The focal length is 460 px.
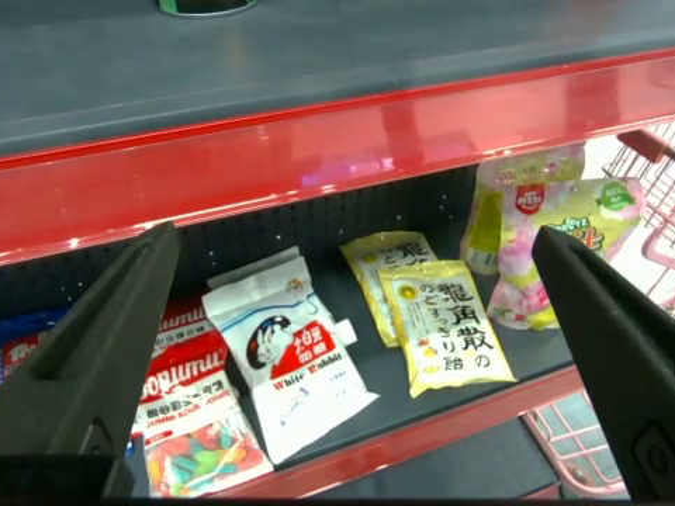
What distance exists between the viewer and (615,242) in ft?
1.856

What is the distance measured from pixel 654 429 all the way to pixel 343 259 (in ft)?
2.017

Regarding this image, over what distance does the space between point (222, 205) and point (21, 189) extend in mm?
76

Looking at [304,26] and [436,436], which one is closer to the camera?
[304,26]

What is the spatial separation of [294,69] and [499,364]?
47.5cm

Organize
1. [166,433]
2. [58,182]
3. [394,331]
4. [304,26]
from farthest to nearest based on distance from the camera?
1. [394,331]
2. [166,433]
3. [304,26]
4. [58,182]

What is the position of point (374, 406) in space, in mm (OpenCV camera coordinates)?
(43, 181, 536)

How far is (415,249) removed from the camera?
697 mm

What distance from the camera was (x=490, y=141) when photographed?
0.749 ft

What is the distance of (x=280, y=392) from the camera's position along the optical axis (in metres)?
0.516

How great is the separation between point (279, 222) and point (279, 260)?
0.054 metres

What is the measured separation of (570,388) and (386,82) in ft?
1.803

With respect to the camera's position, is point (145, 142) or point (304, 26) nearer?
point (145, 142)

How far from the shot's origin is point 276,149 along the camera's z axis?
197 millimetres

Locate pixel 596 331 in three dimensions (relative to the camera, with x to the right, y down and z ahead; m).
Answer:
(0.056, 0.017, 0.101)

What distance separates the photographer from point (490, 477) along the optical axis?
0.875m

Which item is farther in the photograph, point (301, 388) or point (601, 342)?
point (301, 388)

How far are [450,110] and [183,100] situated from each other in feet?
0.394

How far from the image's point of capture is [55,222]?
0.585ft

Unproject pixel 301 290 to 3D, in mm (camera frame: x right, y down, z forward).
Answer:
(-47, 49, 593)

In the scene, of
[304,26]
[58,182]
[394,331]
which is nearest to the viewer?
[58,182]

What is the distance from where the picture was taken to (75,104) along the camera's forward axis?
0.195 meters

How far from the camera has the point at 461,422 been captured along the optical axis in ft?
1.825
